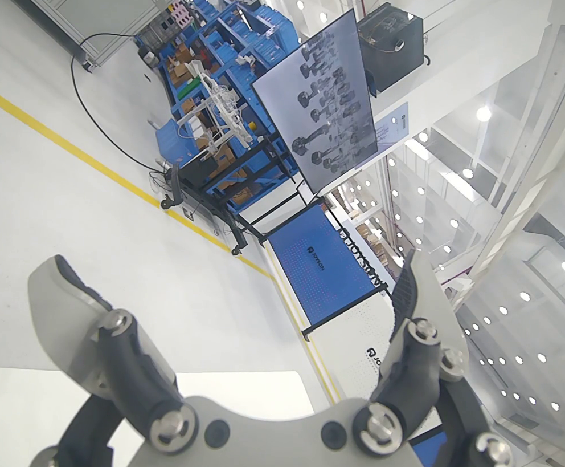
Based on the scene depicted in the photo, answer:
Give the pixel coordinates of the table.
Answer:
(248, 393)

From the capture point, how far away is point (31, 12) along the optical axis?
183.7cm

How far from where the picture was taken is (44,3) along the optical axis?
1.80 meters

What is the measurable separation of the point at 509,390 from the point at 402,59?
317.32 inches

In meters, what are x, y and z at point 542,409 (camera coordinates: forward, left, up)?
(5.944, -6.229, -4.187)

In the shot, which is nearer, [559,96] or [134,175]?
[134,175]

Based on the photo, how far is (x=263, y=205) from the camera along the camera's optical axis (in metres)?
3.39

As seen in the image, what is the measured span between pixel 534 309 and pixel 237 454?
7874 millimetres

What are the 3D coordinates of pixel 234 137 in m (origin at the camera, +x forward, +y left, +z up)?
(2.524, 0.443, 0.880)

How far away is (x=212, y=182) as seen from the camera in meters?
2.55

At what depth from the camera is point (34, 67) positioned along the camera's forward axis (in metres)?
1.57

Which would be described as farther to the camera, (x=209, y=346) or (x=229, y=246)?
(x=229, y=246)

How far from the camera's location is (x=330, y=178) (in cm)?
261.2

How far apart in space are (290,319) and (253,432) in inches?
125.74

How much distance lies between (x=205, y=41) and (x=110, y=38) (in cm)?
129.6

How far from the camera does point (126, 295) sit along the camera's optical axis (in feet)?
4.01

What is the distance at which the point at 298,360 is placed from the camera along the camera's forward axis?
2.60m

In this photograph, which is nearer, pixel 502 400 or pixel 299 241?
pixel 299 241
